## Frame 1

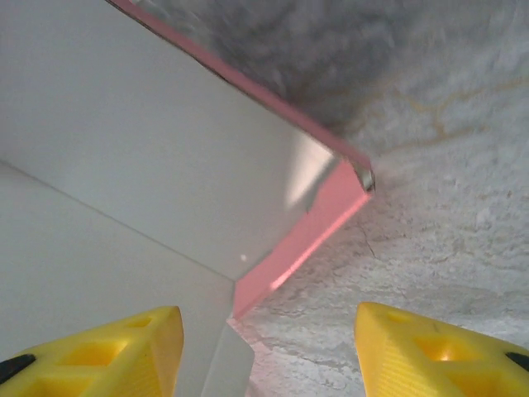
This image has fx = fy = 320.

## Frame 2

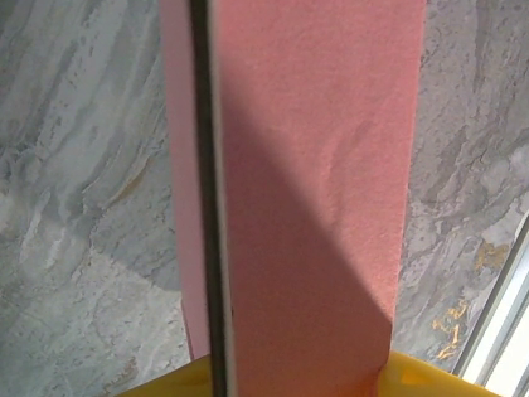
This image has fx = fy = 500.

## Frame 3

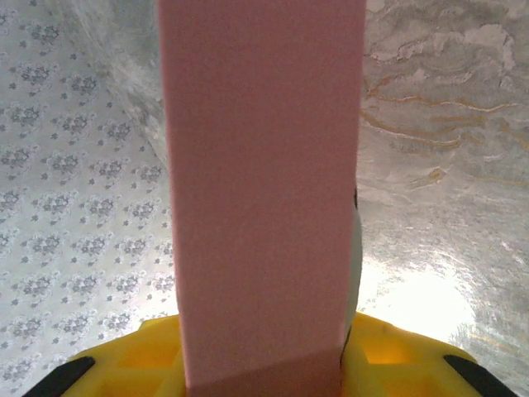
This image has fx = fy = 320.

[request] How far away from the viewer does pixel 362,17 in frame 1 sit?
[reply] 16.4 cm
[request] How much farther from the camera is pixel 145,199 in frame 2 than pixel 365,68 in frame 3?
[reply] 4.6 cm
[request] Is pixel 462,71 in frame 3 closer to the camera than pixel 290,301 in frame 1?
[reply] Yep
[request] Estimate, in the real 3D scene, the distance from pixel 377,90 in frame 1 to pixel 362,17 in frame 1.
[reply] 3.8 cm
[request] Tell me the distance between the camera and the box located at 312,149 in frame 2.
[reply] 6.0 cm
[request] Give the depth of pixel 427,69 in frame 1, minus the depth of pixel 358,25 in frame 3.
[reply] 10.0 cm
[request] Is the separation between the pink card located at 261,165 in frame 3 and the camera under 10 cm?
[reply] Yep
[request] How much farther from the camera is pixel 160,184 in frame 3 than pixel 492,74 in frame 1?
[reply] 62.3 cm
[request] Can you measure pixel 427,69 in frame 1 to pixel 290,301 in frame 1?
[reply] 15.2 cm
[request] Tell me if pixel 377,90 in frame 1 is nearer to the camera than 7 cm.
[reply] Nope
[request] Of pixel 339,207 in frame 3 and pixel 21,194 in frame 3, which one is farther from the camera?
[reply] Pixel 21,194 in frame 3
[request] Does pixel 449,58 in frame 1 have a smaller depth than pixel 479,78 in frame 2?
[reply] Yep
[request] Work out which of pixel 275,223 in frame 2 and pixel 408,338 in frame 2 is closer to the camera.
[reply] Pixel 275,223 in frame 2
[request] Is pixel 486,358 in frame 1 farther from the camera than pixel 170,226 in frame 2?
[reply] Nope
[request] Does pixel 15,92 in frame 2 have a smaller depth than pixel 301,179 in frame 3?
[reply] Nope
